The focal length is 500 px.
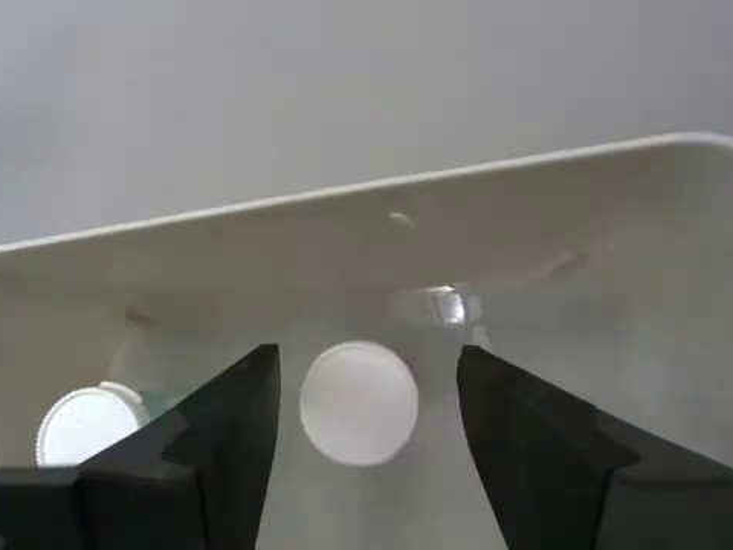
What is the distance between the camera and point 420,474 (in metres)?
0.188

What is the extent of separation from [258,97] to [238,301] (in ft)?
0.321

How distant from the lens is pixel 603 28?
8.68 inches

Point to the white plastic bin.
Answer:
(336, 243)

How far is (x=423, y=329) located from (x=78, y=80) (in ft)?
0.646

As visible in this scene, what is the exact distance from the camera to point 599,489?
0.202 ft

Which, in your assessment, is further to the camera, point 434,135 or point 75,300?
point 434,135

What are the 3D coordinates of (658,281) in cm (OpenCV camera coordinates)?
(11.3, 0.3, 20.2)

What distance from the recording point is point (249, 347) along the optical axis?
19.4 cm

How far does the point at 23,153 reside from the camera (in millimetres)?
217

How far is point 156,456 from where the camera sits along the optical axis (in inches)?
2.29

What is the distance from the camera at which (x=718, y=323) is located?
198 millimetres

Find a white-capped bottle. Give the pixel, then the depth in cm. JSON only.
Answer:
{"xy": [358, 404], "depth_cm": 10.0}

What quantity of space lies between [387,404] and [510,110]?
16.0cm

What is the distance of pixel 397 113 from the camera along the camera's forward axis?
0.216 metres

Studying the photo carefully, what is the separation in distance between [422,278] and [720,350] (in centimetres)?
11.7

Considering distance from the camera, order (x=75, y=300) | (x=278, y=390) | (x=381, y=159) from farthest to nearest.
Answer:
(x=381, y=159) → (x=75, y=300) → (x=278, y=390)

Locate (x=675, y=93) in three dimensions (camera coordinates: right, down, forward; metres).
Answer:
(0.127, -0.075, 0.215)

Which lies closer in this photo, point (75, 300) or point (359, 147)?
point (75, 300)
